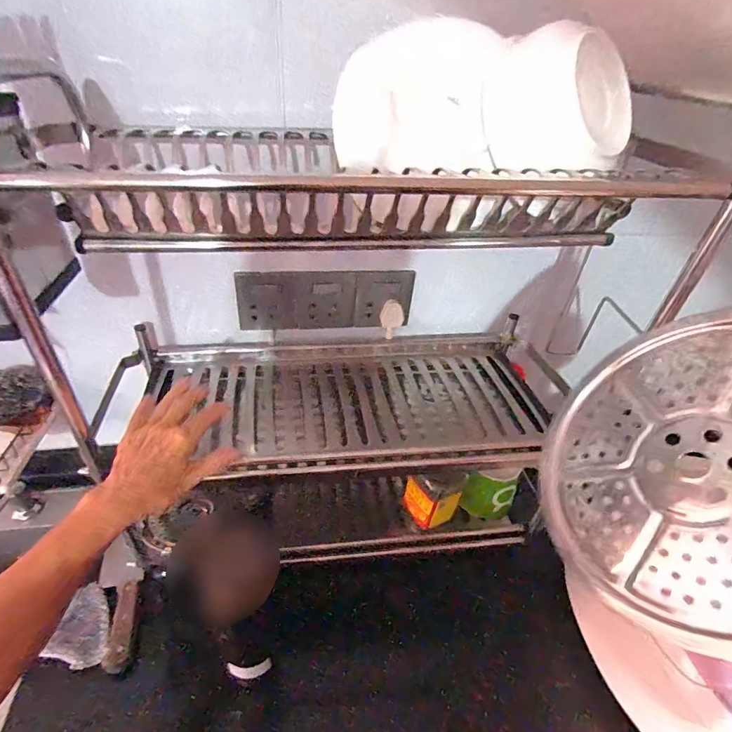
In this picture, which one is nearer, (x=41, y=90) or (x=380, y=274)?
(x=41, y=90)

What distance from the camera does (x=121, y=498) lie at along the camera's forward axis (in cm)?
32.2

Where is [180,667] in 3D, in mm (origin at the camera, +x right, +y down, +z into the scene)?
(-224, 364, 457)

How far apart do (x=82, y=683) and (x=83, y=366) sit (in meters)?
0.425

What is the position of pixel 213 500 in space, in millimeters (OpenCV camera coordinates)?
(-209, 184, 545)

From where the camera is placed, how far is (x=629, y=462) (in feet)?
1.122

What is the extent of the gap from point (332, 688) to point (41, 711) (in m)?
0.329

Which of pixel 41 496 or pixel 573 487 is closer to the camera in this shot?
pixel 573 487

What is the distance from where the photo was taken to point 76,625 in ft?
1.622

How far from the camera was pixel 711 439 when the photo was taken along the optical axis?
12.02 inches

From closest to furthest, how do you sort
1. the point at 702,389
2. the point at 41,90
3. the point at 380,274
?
the point at 702,389 → the point at 41,90 → the point at 380,274

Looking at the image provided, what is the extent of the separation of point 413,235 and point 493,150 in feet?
0.317

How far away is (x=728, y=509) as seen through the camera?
0.922 ft

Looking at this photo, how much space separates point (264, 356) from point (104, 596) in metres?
0.402

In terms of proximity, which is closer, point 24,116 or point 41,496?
point 24,116

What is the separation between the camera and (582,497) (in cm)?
35.8

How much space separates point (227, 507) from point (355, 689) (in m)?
0.281

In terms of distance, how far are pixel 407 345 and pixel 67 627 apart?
62.1 cm

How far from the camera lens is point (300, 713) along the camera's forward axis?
0.451 meters

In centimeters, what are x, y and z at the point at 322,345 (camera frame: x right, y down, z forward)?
(-7.1, -2.9, 66.1)

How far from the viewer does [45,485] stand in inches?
27.10

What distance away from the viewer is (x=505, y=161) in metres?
0.407

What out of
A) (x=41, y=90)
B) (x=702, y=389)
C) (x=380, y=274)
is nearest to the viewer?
(x=702, y=389)
